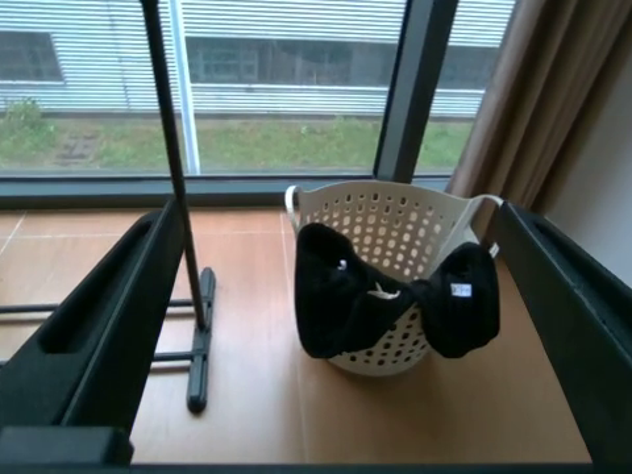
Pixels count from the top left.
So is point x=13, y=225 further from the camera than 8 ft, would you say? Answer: No
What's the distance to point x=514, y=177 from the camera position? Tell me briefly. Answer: About 4 ft.
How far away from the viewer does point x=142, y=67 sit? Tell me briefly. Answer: 4 ft or so.
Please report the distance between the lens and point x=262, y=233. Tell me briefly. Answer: 5 ft or so.
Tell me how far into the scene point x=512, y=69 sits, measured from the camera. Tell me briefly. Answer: Approximately 4 ft.
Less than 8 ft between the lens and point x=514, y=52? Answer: Yes
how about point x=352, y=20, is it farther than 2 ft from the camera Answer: Yes
